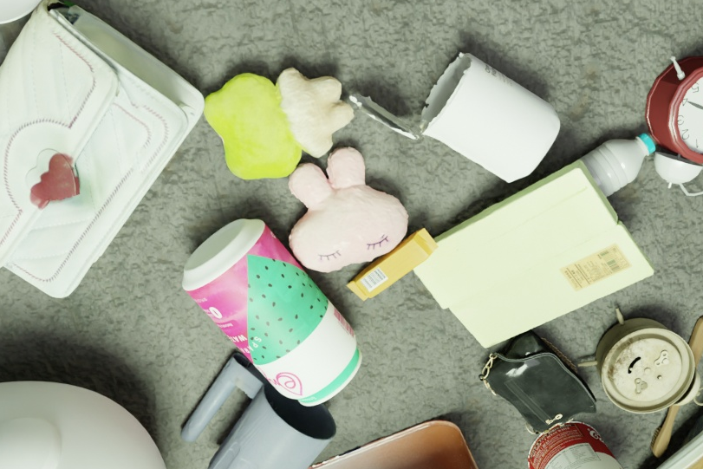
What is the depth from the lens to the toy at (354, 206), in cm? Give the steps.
Edge pixels: (341, 147), (341, 269)
True span across the line of sight ~ 10.9 cm
Span in pixels = 269 - 147 = 122 px
Focal length ~ 800 px
Distance from the camera = focal length * true span / span in pixels = 800 * 10.9 / 122 = 71.5 cm
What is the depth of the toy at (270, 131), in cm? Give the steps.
Edge pixels: (204, 115), (354, 115)
True span across the line of sight ~ 12.6 cm
Span in pixels = 354 - 204 = 150 px
Distance from the camera = focal length * true span / span in pixels = 800 * 12.6 / 150 = 67.2 cm
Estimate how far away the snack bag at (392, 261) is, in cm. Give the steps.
Edge pixels: (353, 293), (432, 237)
True span across the line of sight ~ 8.8 cm
Span in pixels = sqrt((432 - 353)**2 + (293 - 237)**2) = 97 px
Distance from the camera = focal length * true span / span in pixels = 800 * 8.8 / 97 = 72.6 cm
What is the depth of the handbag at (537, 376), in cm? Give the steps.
Edge pixels: (518, 335), (594, 412)
True span across the line of sight ~ 11.0 cm
Span in pixels = sqrt((594 - 518)**2 + (412 - 335)**2) = 108 px
Distance from the camera = focal length * true span / span in pixels = 800 * 11.0 / 108 = 81.5 cm
